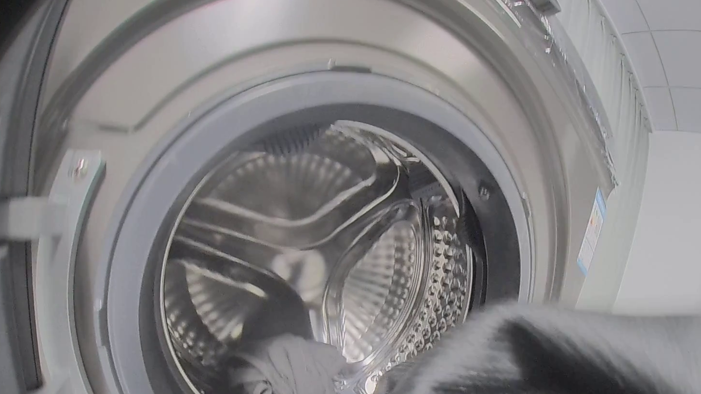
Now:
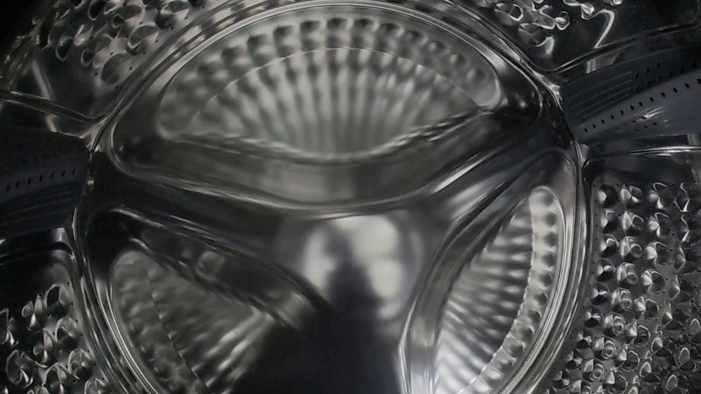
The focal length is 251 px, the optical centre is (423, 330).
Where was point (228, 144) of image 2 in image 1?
[238, 213]
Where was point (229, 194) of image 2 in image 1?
[242, 238]
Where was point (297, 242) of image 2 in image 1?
[275, 261]
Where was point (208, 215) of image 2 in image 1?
[231, 247]
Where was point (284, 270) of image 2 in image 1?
[269, 273]
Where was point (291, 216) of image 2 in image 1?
[272, 250]
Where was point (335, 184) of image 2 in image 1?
[291, 235]
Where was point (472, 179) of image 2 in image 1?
[353, 226]
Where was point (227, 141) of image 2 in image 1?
[237, 211]
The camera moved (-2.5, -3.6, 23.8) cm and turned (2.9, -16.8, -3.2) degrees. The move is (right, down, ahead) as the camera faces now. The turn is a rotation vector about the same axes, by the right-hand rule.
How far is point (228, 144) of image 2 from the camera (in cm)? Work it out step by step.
In image 1: (238, 213)
Lens distortion: too large to triangulate
Depth by eye ≈ 11.7 cm
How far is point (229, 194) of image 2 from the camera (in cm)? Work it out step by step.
In image 1: (242, 238)
Lens distortion: too large to triangulate
Depth by eye ≈ 12.6 cm
